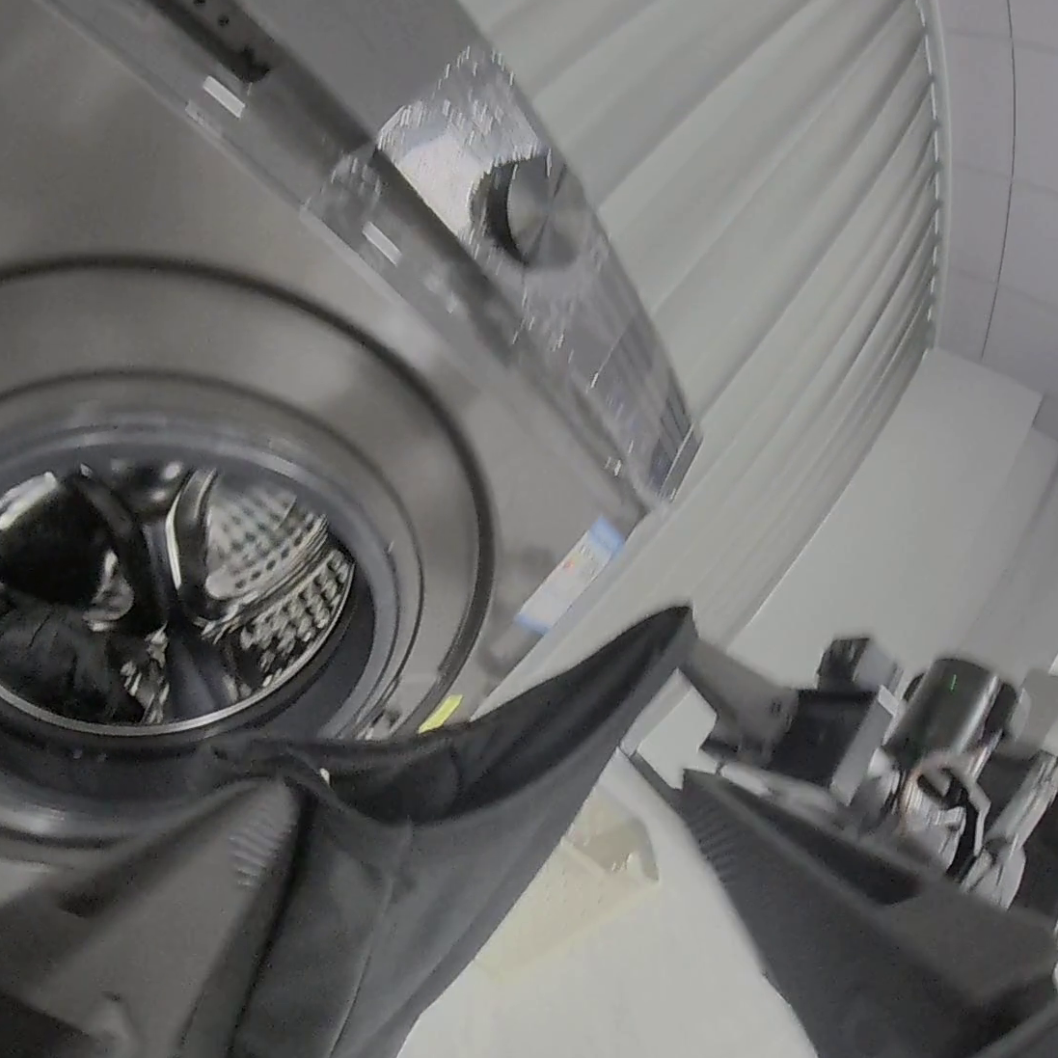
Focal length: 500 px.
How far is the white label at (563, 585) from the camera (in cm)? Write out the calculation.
Actual size ≈ 11.7 cm
Endpoints: (526, 628), (614, 528)
Apparent size = √((614 − 526)² + (628 − 528)²) = 133 px
Depth = focal length × actual size / apparent size = 500 × 11.7 / 133 = 44.0 cm
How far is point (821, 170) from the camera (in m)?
0.93
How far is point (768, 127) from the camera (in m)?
0.78
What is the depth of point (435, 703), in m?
0.42
